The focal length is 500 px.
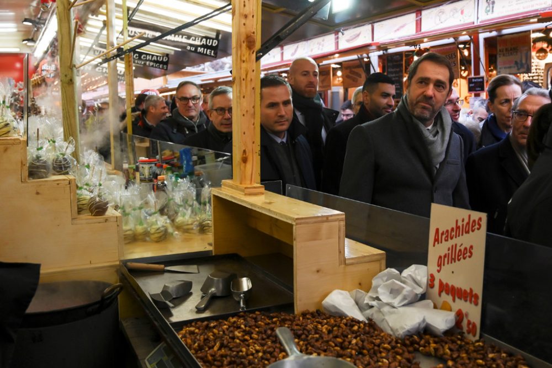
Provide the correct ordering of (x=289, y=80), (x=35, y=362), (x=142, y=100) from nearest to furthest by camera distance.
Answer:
(x=35, y=362) < (x=289, y=80) < (x=142, y=100)

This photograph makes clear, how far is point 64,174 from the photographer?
2.77m

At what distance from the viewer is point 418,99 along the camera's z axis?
2.57 meters

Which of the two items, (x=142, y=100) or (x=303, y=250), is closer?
(x=303, y=250)

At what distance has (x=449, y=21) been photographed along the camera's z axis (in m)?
7.98

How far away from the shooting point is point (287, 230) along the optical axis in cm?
224

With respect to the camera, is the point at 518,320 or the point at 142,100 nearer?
the point at 518,320

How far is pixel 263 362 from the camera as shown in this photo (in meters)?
1.42

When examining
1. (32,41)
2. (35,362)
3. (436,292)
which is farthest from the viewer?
(32,41)

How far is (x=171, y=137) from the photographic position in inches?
219

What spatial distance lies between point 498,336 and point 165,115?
5.75 meters

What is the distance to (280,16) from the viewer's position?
612 centimetres

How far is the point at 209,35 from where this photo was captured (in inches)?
348

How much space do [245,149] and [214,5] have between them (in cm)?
514

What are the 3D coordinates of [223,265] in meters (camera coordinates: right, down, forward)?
(-0.27, 0.41, 2.51)

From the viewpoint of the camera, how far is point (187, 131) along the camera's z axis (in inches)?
227

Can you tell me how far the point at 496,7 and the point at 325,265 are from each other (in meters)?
7.08

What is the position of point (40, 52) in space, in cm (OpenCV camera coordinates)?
(-578, -323, 1221)

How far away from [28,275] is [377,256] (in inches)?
48.3

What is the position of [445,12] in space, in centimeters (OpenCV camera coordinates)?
(271, -275, 800)

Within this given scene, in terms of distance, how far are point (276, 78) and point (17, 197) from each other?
5.64 feet

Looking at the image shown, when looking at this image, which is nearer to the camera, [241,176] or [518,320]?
[518,320]

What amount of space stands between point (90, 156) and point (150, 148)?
26.9 inches
